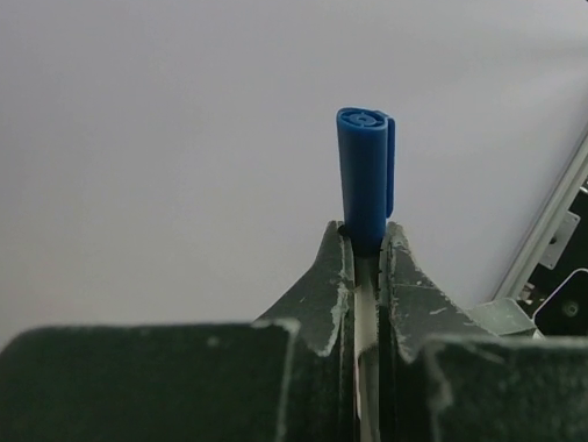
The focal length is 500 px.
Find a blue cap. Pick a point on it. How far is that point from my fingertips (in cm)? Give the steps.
Where the fingertips would meet: at (369, 234), depth ≈ 14.9 cm
Blue cap: at (364, 169), depth ≈ 11.9 cm
Forward = object depth − fingertip depth = 11.9 − 14.9 = -3.0 cm
Right of the fingertips ≈ -0.1 cm
Down from the fingertips ≈ -1.9 cm
Straight-line distance = √(forward² + right² + down²) = √((-3.0)² + (-0.1)² + (-1.9)²) = 3.6 cm
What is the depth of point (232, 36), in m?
0.749
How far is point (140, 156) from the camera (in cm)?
75.0
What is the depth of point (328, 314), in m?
0.091
